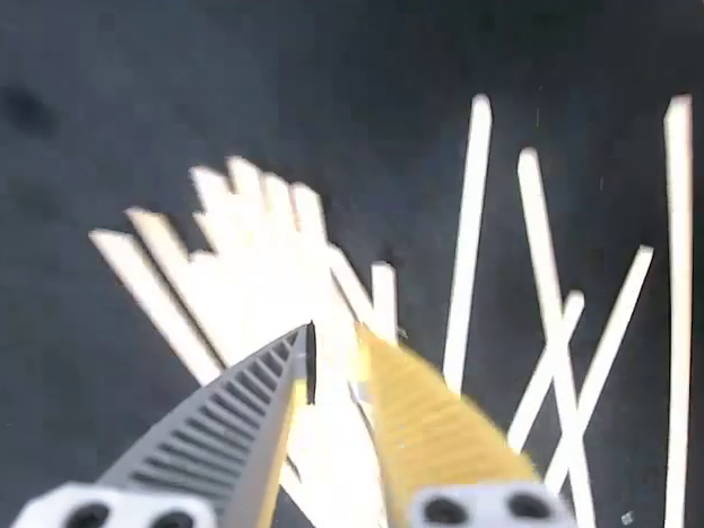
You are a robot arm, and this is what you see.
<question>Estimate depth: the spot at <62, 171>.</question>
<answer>~7.4 in</answer>
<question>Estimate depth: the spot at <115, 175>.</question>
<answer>~7.4 in</answer>
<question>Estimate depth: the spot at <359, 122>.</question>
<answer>~6.9 in</answer>
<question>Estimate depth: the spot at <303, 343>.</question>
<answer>~4.8 in</answer>
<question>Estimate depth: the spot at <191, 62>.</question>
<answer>~6.9 in</answer>
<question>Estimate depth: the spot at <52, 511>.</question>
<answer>~2.7 in</answer>
